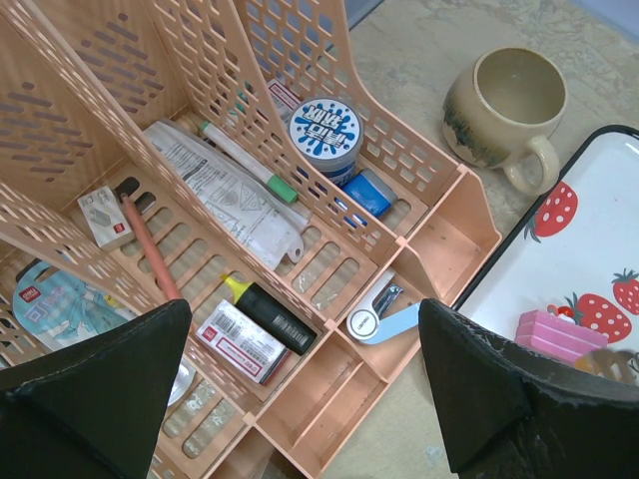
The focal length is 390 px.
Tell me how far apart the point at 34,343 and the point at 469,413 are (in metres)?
0.335

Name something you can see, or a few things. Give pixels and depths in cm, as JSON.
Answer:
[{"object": "pink sweet", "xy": [559, 334], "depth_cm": 33.0}, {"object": "peach desk organizer", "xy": [439, 230], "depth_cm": 38.1}]

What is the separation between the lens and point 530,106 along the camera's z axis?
0.363 metres

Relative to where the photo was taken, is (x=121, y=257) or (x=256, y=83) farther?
(x=121, y=257)

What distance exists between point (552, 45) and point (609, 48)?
70 millimetres

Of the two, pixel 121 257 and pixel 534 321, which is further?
pixel 121 257

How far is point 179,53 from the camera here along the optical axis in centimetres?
30.7

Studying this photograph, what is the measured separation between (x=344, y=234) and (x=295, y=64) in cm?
16.4

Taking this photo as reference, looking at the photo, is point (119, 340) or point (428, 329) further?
point (428, 329)

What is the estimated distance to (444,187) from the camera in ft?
1.103

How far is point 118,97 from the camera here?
31.9cm

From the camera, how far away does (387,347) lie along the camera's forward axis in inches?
12.64

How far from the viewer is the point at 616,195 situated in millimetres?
400

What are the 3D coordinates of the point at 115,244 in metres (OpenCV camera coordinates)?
(-0.190, 0.002, 0.350)

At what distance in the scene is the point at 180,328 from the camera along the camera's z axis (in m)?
0.138

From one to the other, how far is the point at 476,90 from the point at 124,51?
28.4cm

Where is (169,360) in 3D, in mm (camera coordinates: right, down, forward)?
(-51, 39, 127)

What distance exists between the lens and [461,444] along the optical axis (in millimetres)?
103
